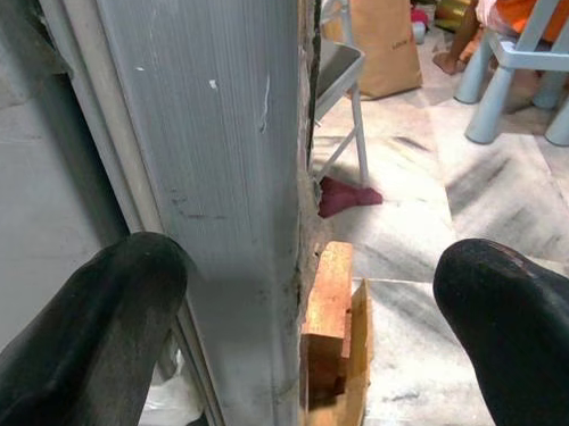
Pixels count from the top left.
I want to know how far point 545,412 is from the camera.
6.7 cm
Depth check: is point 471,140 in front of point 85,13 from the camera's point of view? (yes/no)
No
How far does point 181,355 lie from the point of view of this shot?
15.2 cm
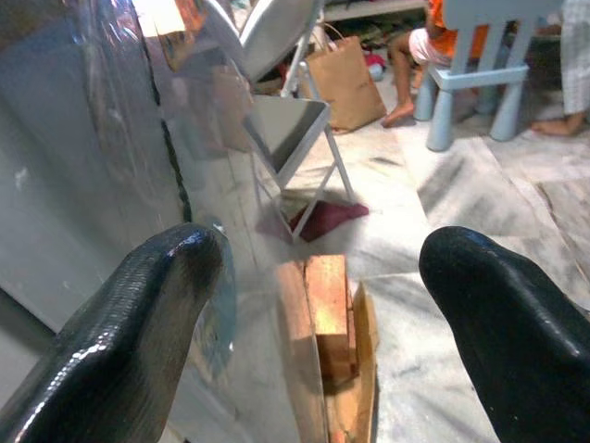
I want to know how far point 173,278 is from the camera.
7.3 cm
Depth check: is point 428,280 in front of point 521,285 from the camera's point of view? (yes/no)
No
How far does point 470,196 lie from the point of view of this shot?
116.2 cm
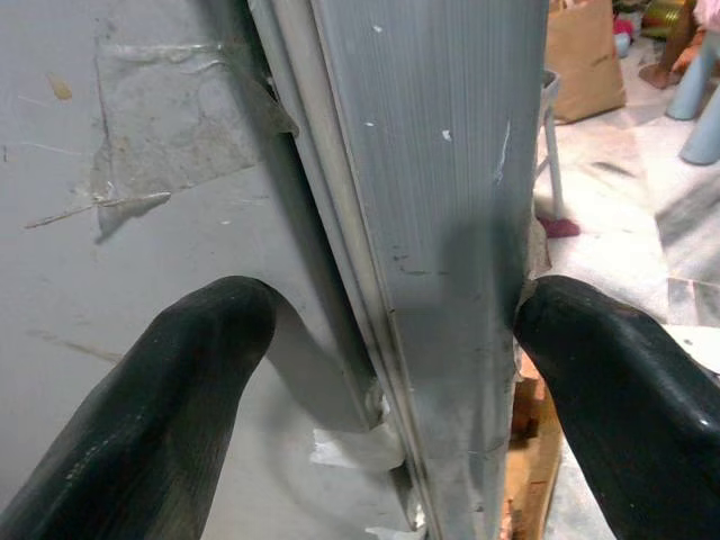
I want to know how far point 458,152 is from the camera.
7.3 cm
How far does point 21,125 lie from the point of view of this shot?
8.7 cm
